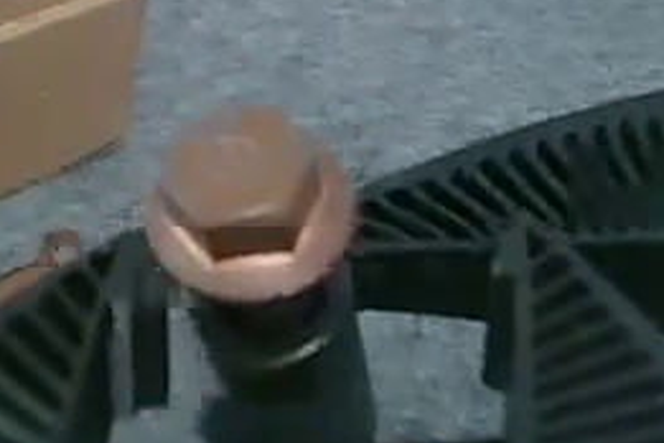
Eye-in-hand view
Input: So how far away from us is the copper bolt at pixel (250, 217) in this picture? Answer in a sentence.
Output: The camera is 11.5 centimeters from the copper bolt at pixel (250, 217).
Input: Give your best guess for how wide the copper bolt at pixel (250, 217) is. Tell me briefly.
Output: 2.0 centimeters
